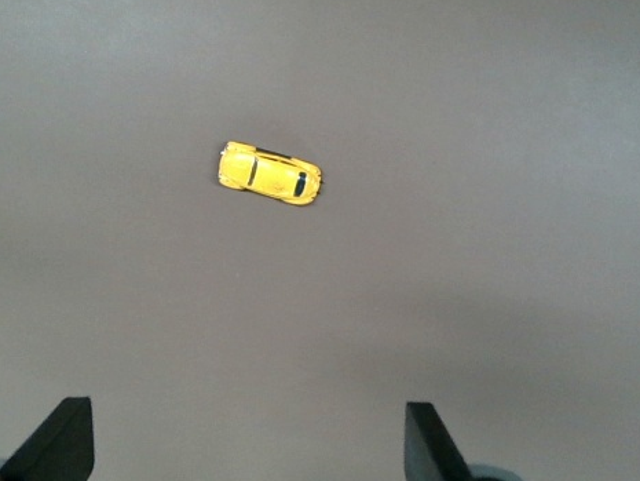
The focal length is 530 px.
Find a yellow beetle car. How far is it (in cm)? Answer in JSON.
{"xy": [262, 171], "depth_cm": 53.9}
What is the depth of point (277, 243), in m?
0.588
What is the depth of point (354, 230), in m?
0.582
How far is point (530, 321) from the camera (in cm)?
59.0
